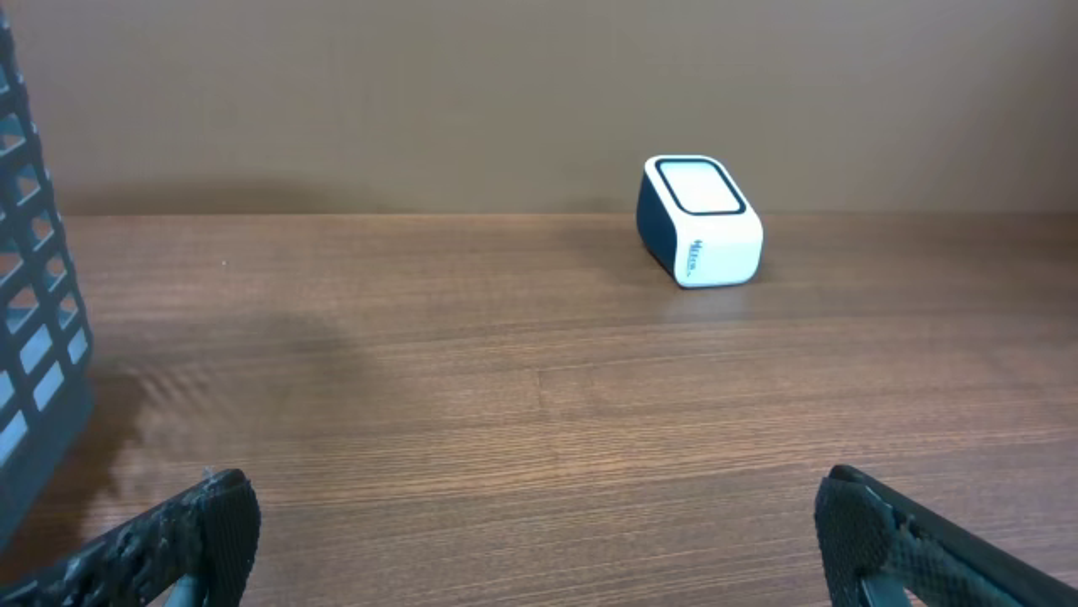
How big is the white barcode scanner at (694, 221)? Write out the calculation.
Real size ≈ 11.4 cm
Edges: (637, 221), (760, 221)
Size in the image = 760 − 637 = 123 px
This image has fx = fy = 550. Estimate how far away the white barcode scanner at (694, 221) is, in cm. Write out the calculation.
Distance from the camera = focal length × real size / size in the image = 550 × 11.4 / 123 = 51.0 cm
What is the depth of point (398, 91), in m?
0.530
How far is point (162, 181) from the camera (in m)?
0.537
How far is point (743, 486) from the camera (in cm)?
30.9
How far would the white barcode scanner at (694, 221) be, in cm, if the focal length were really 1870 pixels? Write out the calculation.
Distance from the camera = focal length × real size / size in the image = 1870 × 11.4 / 123 = 173.3 cm
